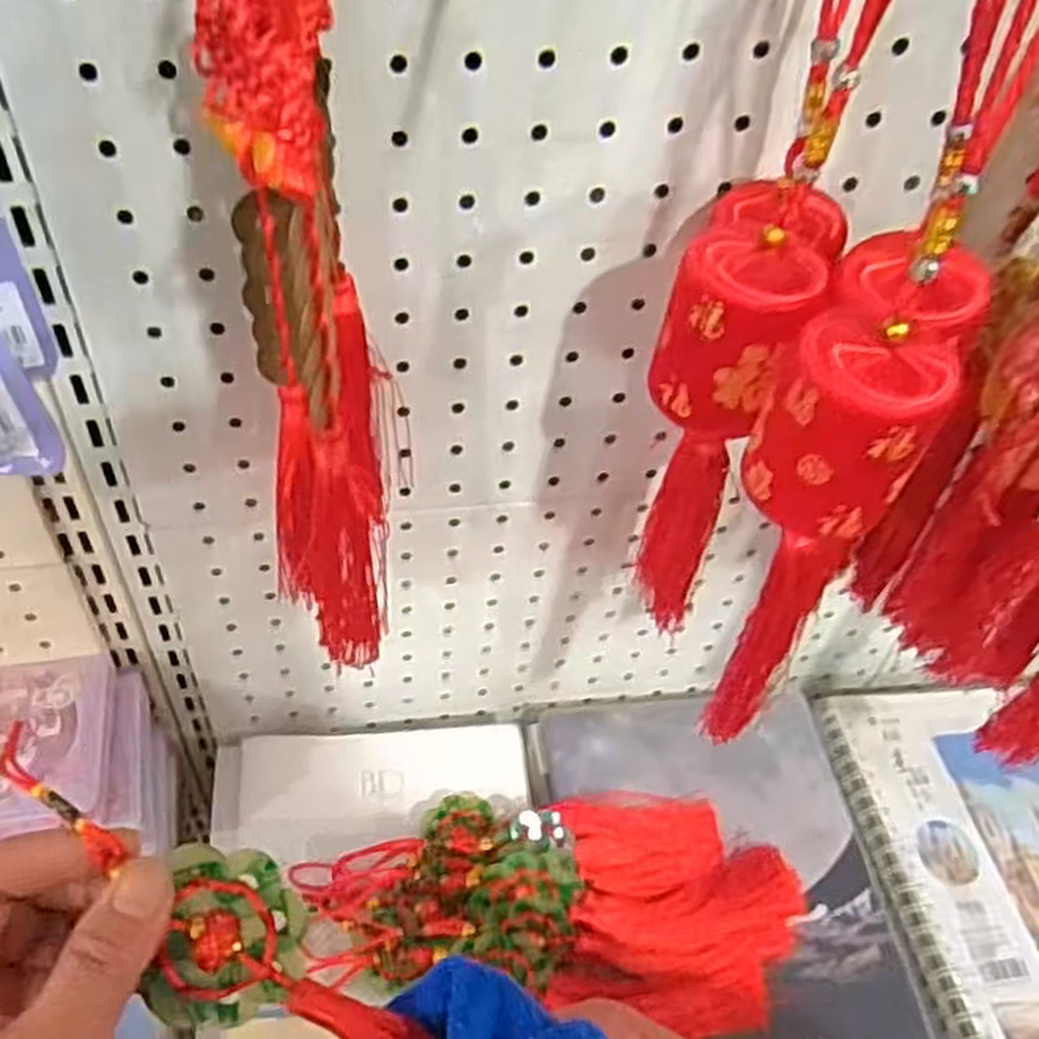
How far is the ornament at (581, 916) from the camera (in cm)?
56.0
